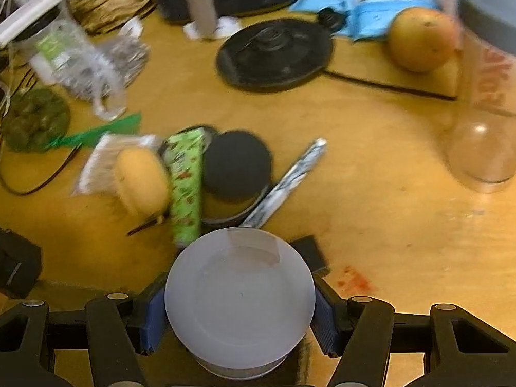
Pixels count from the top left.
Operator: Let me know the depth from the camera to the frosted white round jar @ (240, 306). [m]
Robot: The distance between the lens and the frosted white round jar @ (240, 306) is 0.117 m.
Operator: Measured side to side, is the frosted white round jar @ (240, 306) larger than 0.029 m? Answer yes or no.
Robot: Yes.
